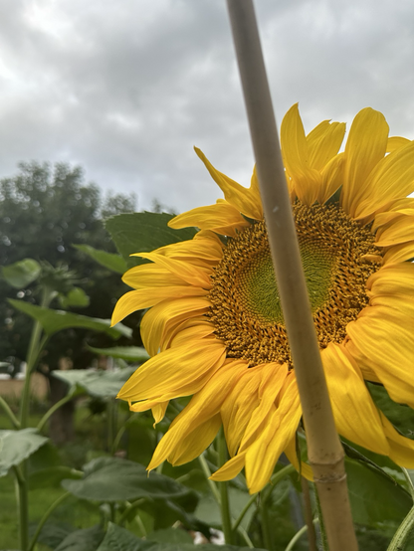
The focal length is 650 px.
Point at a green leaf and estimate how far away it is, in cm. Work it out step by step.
Position in the image: (122, 482)
Opposite edges: (63, 480), (193, 492)
Size in the image = sqrt((193 - 63)^2 + (492 - 480)^2) = 131 px
Real size ≈ 14.2 cm
Distance = focal length * real size / size in the image = 650 * 14.2 / 131 = 70.5 cm
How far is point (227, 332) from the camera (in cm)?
54.7
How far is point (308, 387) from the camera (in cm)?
32.0
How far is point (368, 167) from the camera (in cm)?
51.1
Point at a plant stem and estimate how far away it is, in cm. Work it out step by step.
Position in the image: (224, 491)
Opposite edges: (221, 429), (228, 543)
Size in the image = sqrt((228 - 221)^2 + (543 - 429)^2) = 114 px
Real size ≈ 10.9 cm
Distance = focal length * real size / size in the image = 650 * 10.9 / 114 = 62.1 cm
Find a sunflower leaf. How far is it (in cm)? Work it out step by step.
Position in the image: (143, 233)
Opposite edges: (110, 235), (195, 231)
Size in the image = sqrt((195 - 110)^2 + (235 - 231)^2) = 85 px
Real size ≈ 7.9 cm
Distance = focal length * real size / size in the image = 650 * 7.9 / 85 = 60.4 cm
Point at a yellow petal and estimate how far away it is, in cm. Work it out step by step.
Position in the image: (273, 439)
Opposite edges: (250, 491), (294, 376)
Size in the image = sqrt((294 - 250)^2 + (491 - 376)^2) = 123 px
Real size ≈ 8.4 cm
Distance = focal length * real size / size in the image = 650 * 8.4 / 123 = 44.4 cm
